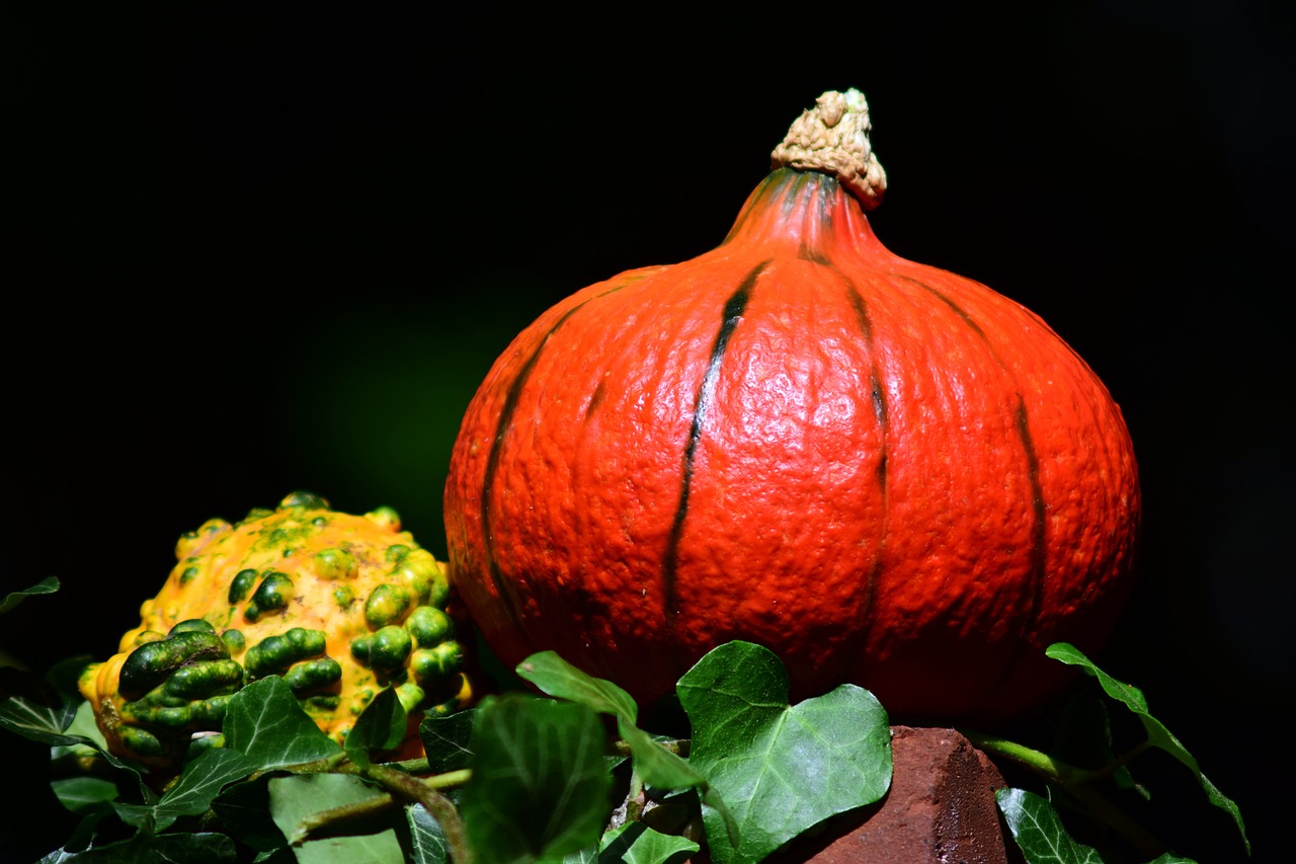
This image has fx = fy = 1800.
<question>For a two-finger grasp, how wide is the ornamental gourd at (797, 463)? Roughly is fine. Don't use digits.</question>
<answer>One hundred eighty millimetres</answer>
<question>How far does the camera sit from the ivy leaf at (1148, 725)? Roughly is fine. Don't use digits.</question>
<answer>Four hundred fifty millimetres</answer>
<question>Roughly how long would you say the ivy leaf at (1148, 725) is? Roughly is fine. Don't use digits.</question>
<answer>Seventy millimetres</answer>
